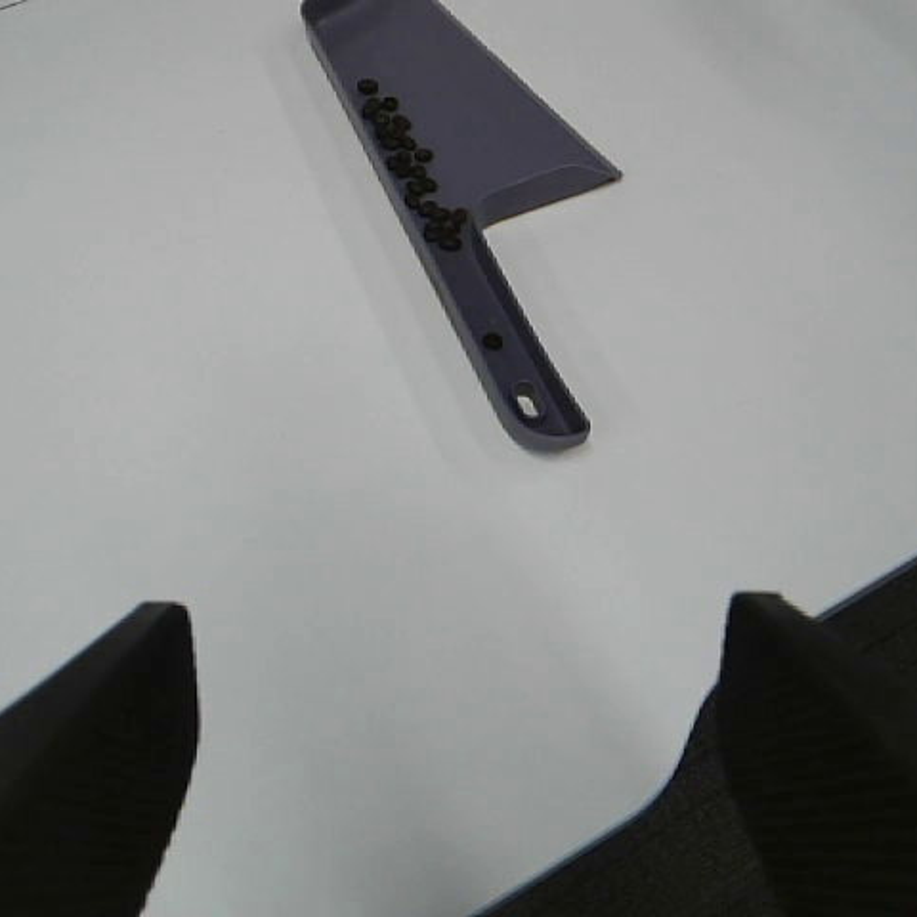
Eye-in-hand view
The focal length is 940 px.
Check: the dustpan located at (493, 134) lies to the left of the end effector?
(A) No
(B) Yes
A
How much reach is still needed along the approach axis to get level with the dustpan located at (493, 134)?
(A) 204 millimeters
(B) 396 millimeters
B
